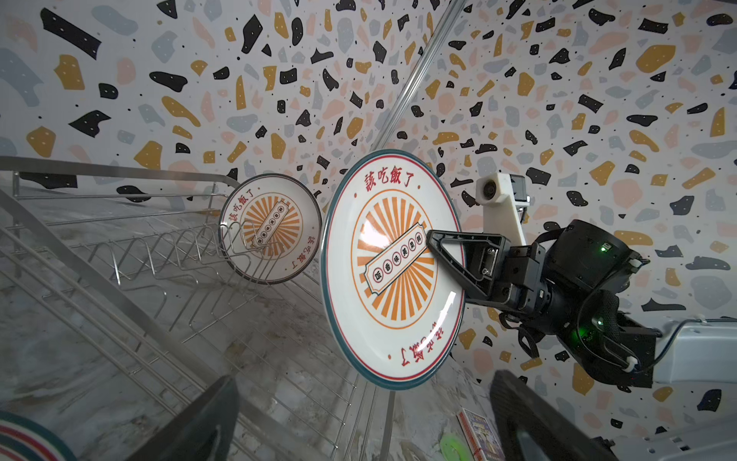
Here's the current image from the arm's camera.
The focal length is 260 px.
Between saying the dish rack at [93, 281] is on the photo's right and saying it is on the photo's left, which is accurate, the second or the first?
the second
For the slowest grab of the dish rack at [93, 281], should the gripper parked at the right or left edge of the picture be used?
right
